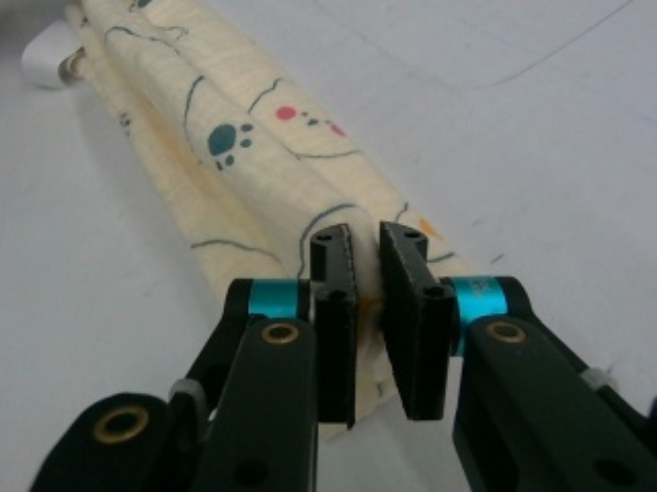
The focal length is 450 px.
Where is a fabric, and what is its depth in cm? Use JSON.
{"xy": [261, 173], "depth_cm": 13.7}
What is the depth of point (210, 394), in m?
0.07
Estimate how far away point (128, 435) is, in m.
0.05
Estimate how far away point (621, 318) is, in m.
0.12
